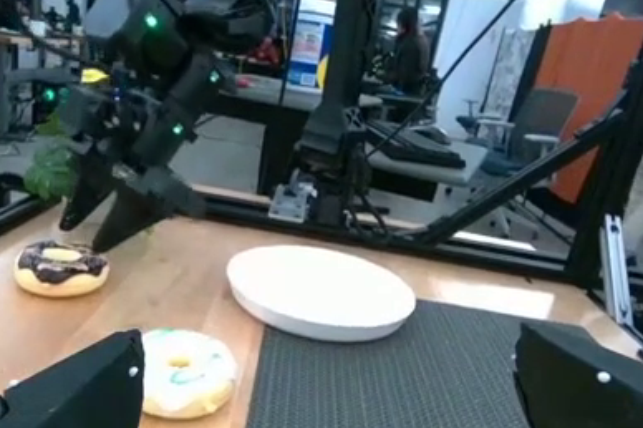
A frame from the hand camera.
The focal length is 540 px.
After the yellow donut at (60,271) and the white donut at (193,370) trade places, the white donut at (193,370) ends up on which side of where it started in the image, left or right?
left
Working up from the photo's lower edge, would the white donut at (193,370) be met later than the yellow donut at (60,271)?
no
With x increasing to the right across the image, is the x-coordinate of the white donut at (193,370) greater than that of the yellow donut at (60,271)?
yes
